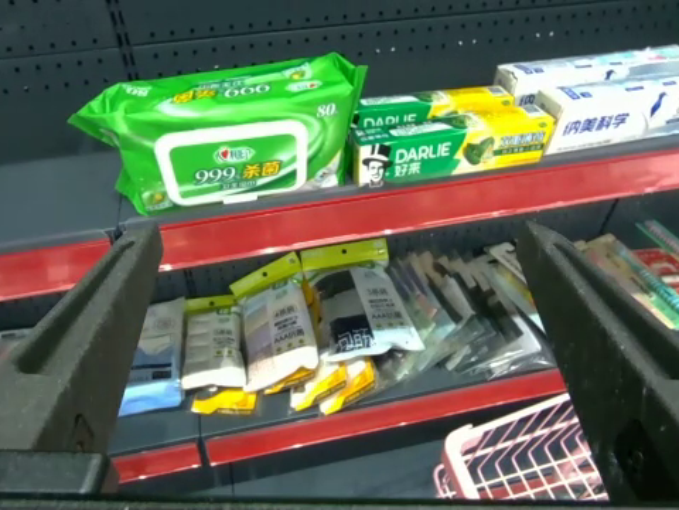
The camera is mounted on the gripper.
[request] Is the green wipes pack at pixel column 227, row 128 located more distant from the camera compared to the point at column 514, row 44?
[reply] No
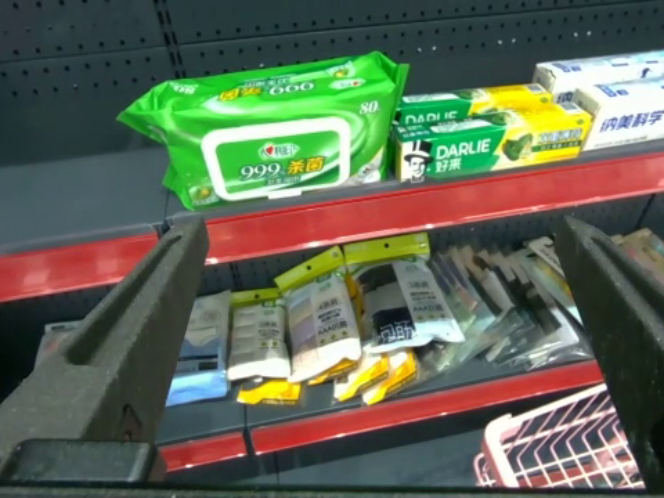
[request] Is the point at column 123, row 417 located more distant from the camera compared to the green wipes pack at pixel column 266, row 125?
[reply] No
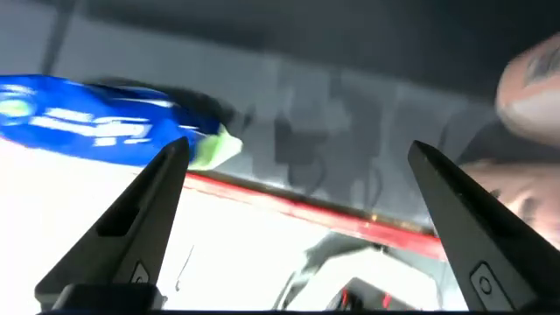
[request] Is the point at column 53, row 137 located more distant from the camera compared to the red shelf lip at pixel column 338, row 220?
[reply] No
